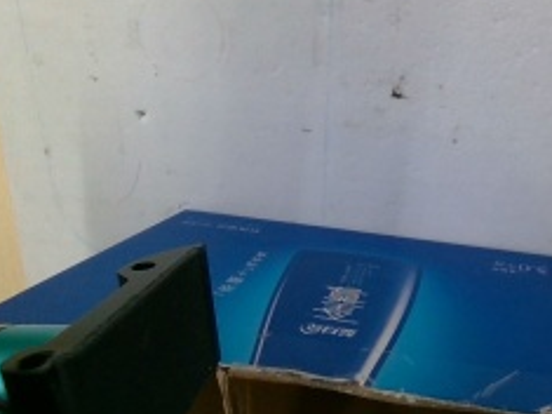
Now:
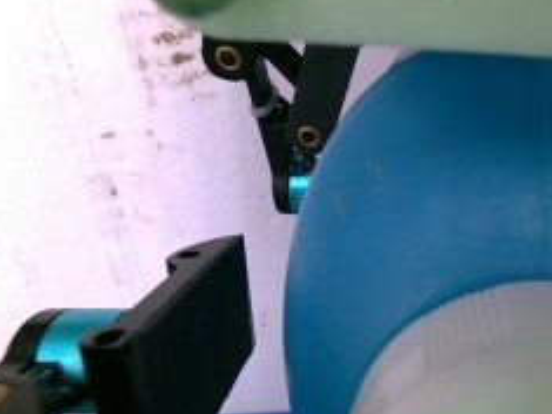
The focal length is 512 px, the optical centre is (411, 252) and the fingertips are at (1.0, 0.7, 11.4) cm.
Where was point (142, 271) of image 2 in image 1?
[344, 55]
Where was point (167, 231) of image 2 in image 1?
[384, 15]
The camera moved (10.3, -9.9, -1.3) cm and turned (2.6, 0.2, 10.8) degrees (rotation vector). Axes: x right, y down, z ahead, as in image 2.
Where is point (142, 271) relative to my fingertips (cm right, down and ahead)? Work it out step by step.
In image 1: (344, 55)
Lens distortion: small
With the camera's turn undone = (344, 55) rotated by (-2.6, -0.2, -10.8) degrees = (310, 97)
Parallax in y = 97 − 271 = -174 px
Pixels from centre = 97 − 252 = -155 px
Depth = (focal length × move down − pixels from centre × move ahead) / parallax = (512 × (-9.9) − (-155) × (-1.3)) / (-174) = (-5068.8 − 201.5) / (-174) = -5270.3 / (-174) = 30.3 cm
Right of the camera ≈ -16.1 cm
Down from the camera ≈ 1.2 cm
From the fingertips = (right, down, depth) − fingertips = (-16.1, 1.2, 30.3) − (1.0, 0.7, 11.4) = (-17.1, 0.5, 18.9) cm
Between the fingers? no
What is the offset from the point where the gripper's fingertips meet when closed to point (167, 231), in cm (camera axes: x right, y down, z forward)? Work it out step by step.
In image 1: (384, 15)
Lens distortion: small
With the camera's turn undone = (384, 15) rotated by (-2.6, -0.2, -10.8) degrees = (342, 52)
Parallax in y = 52 − 231 = -179 px
Pixels from centre = 52 − 252 = -200 px
Depth = (focal length × move down − pixels from centre × move ahead) / parallax = (512 × (-9.9) − (-200) × (-1.3)) / (-179) = (-5068.8 − 260) / (-179) = -5328.8 / (-179) = 29.8 cm
Right of the camera = (x − centre x) × depth / focal length = (167 − 411) × 29.8 / 512 = -14.2 cm
Down from the camera = (y − centre y) × depth / focal length = (231 − 252) × 29.8 / 512 = -1.2 cm
From the fingertips = (right, down, depth) − fingertips = (-14.2, -1.2, 29.8) − (1.0, 0.7, 11.4) = (-15.2, -1.9, 18.4) cm
Between the fingers? no
